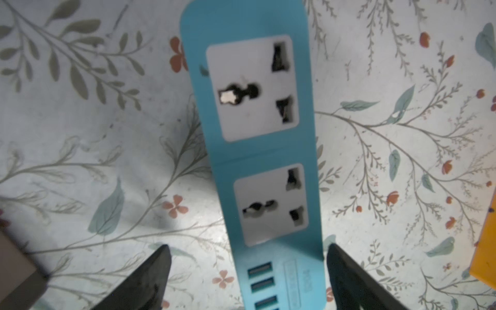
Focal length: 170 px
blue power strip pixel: (255, 134)
